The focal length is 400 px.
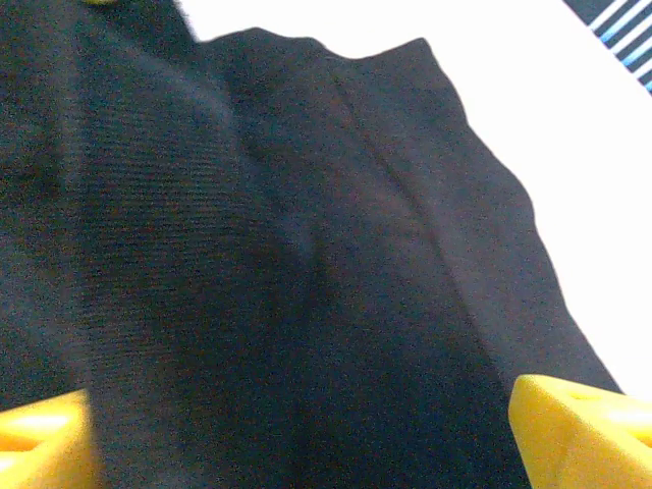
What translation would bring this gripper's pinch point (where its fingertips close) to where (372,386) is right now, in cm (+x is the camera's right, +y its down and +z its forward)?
(1.5, 1.6, 5.4)

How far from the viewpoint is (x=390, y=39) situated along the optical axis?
273 mm

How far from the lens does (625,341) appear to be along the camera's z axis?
0.226 m

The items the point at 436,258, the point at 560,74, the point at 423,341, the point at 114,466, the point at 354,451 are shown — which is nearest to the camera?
the point at 114,466

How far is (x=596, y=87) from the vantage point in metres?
0.384

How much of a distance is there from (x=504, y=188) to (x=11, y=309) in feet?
0.666

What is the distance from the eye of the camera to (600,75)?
0.401 metres

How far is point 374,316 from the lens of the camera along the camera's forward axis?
16.0 cm

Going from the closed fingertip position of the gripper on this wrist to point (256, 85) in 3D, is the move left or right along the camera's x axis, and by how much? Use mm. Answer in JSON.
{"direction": "left", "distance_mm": 37}

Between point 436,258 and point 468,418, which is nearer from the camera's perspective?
point 468,418

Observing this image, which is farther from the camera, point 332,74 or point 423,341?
point 332,74

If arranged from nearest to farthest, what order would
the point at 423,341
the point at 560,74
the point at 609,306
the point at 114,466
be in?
1. the point at 114,466
2. the point at 423,341
3. the point at 609,306
4. the point at 560,74

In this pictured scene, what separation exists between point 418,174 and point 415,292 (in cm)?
5.9

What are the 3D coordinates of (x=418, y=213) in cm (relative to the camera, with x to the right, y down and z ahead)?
(4.3, -1.7, 18.9)

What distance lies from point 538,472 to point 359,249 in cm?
10.7

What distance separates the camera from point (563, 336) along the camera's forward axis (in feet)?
0.615

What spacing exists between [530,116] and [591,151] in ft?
0.207

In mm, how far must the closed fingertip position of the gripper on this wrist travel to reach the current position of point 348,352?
57

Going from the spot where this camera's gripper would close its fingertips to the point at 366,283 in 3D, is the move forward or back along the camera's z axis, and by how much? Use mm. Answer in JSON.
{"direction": "forward", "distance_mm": 73}

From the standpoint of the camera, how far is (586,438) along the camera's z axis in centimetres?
6.5

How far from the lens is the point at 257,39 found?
205 mm

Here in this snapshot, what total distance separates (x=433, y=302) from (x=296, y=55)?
0.144 meters

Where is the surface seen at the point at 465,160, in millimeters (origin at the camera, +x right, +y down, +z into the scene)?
(69, -44, 200)

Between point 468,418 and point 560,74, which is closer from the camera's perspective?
point 468,418

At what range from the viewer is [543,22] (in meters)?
0.405

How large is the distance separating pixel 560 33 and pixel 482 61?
6.85 inches

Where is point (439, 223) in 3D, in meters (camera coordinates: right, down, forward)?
(0.052, -0.012, 0.187)
